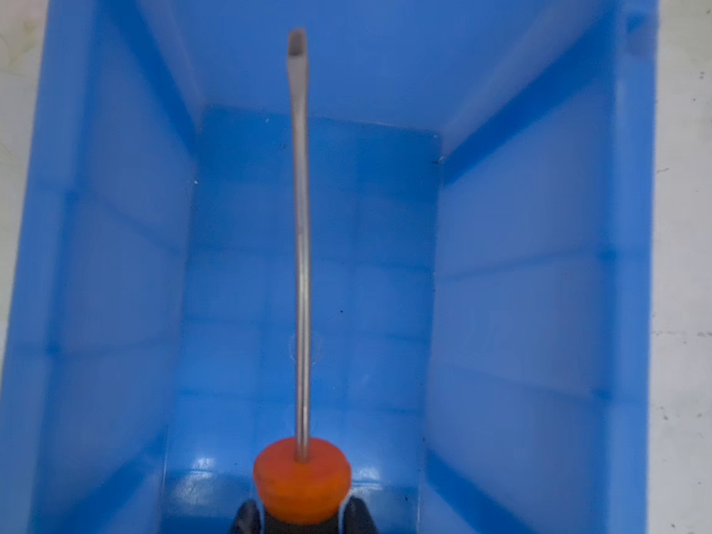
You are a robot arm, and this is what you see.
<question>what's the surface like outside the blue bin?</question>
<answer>it's a pale, off-white surface with some dark specks and marks.</answer>
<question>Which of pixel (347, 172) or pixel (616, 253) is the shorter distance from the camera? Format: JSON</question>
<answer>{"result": "pixel (616, 253)"}</answer>
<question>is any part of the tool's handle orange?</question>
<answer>yes, it is</answer>
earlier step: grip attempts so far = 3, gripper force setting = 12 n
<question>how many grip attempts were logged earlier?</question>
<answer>there were 3 grip attempts logged.</answer>
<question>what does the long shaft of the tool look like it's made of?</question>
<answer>it looks like it's made of metal.</answer>
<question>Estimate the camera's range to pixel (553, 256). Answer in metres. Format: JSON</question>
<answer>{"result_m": 0.132}</answer>
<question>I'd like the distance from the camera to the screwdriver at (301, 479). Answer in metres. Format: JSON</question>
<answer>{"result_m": 0.076}</answer>
